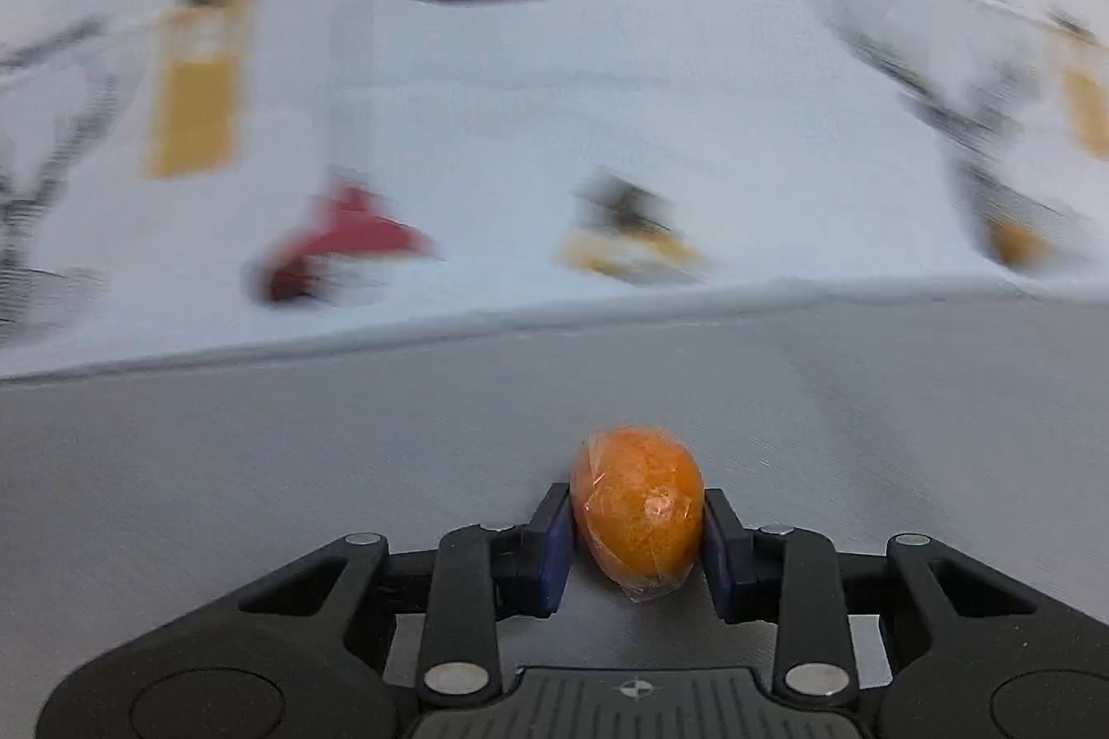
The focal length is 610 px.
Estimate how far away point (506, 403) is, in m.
0.197
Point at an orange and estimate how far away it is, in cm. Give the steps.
Position in the image: (637, 484)
Edges: (637, 427), (637, 598)
Span in pixels = 598 - 427 = 171 px
Actual span ~ 3.8 cm
Distance = focal length * actual span / span in pixels = 610 * 3.8 / 171 = 13.6 cm
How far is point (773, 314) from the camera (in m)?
0.240
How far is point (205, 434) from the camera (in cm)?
17.4
